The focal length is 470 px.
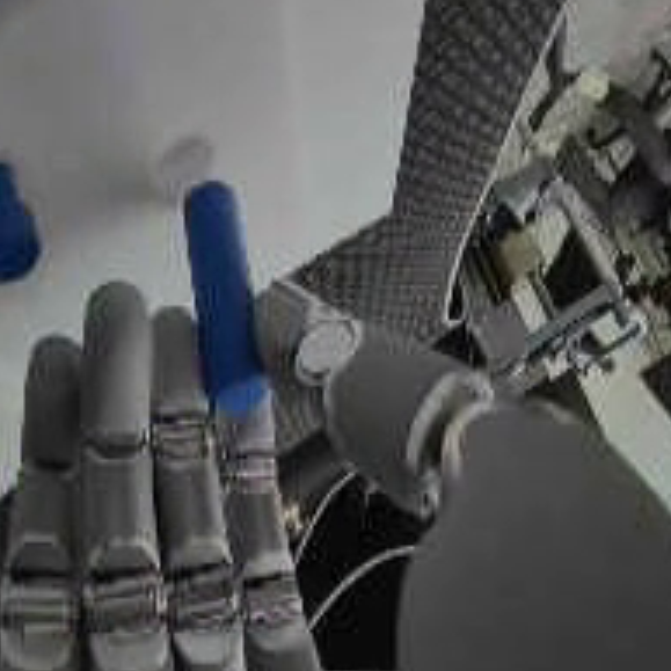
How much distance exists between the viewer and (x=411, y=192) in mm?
247

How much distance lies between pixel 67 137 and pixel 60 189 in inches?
0.54

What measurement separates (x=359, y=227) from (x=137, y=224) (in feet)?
0.412

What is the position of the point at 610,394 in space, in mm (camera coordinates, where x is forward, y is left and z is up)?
(3119, -2041, -263)

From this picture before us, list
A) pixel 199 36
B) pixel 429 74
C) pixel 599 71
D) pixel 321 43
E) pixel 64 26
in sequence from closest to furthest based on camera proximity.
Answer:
pixel 64 26 → pixel 199 36 → pixel 321 43 → pixel 429 74 → pixel 599 71

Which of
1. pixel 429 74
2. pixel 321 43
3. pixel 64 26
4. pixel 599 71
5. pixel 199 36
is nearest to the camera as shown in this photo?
pixel 64 26

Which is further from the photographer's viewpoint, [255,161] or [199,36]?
[255,161]

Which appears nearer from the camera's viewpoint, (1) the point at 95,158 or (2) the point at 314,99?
(1) the point at 95,158

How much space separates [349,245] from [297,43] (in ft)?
0.432

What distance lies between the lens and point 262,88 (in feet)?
0.430

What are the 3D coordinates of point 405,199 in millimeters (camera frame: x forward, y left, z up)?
(248, -36, 59)

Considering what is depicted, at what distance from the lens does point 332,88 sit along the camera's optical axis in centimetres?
14.9

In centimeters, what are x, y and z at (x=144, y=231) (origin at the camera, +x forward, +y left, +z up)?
(14.4, 6.0, 2.9)

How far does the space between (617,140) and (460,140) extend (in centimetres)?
282.4

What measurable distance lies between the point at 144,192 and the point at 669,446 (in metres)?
3.982

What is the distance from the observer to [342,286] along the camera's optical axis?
0.292 metres

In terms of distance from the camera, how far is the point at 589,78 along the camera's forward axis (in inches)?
76.24

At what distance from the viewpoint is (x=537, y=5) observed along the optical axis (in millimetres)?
168

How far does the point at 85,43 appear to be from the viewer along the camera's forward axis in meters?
0.086

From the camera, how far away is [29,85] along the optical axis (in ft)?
0.275

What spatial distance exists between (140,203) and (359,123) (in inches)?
3.24

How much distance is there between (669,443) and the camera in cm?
304.1
